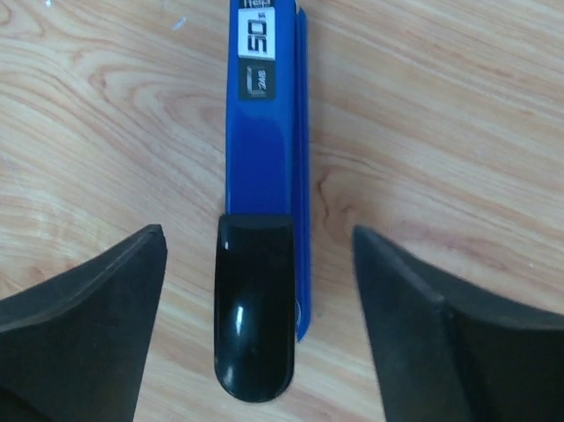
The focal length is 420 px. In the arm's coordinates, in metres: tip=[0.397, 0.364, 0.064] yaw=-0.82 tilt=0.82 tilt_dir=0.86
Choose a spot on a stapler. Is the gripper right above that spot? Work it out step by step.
Stapler: pixel (264, 235)
Where the gripper would land: (244, 235)
Gap right in the image ≈ 0.008 m
Gap up in the image ≈ 0.002 m
Image right, in the arm's axes = (cos(yaw), sin(yaw)) = (cos(-0.82), sin(-0.82)) = (0.682, -0.731)
Image up, in the arm's axes = (-sin(yaw), cos(yaw)) = (0.731, 0.682)
Move = gap right × image right + gap up × image up = 0.008 × (0.682, -0.731) + 0.002 × (0.731, 0.682) = (0.007, -0.004) m
Target = tip + move = (0.397, 0.364) + (0.007, -0.004) = (0.404, 0.360) m
Length of the move = √(0.007² + (-0.004)²) = 0.008 m
Lined up (within 0.02 m)? 0.008 < 0.02, so yes
